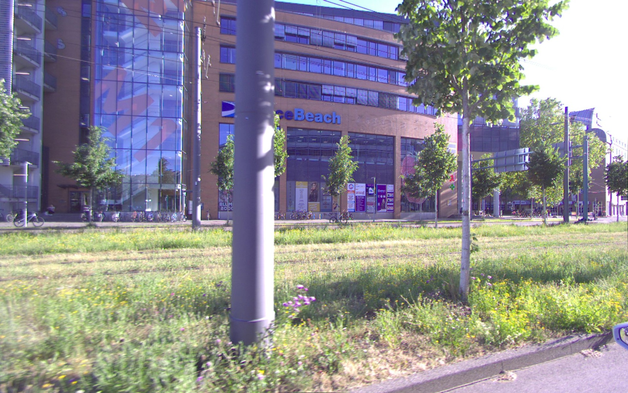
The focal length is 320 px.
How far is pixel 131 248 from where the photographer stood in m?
11.2

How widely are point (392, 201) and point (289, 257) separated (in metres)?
34.2

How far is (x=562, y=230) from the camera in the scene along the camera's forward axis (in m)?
20.3

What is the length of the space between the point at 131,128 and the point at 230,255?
28259mm

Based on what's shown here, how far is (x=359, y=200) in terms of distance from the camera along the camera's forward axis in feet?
133

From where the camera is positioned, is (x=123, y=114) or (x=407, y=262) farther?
(x=123, y=114)

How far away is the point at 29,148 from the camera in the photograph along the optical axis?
30724 mm

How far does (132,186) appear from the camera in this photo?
32.7m

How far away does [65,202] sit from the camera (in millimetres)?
33187

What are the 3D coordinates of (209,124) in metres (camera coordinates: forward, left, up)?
(35.70, 11.89, 7.86)

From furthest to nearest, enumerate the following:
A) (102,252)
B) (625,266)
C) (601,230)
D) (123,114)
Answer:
(123,114) > (601,230) > (102,252) > (625,266)

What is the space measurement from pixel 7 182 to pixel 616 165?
54.9 m

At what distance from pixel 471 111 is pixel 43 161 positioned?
41366 mm

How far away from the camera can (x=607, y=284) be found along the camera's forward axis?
506 centimetres

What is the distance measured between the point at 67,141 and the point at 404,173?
3874 cm

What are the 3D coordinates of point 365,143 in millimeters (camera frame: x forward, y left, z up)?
(48386, -7394, 8001)

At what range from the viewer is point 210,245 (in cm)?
1197

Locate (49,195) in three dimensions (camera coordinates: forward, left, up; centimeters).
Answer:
(3304, 2736, 32)

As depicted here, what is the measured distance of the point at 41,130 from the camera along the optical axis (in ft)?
108

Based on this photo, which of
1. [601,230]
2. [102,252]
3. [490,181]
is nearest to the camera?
[102,252]

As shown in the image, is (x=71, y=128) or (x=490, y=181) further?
(x=490, y=181)

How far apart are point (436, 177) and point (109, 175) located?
22.9 m

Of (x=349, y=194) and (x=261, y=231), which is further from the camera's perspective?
(x=349, y=194)
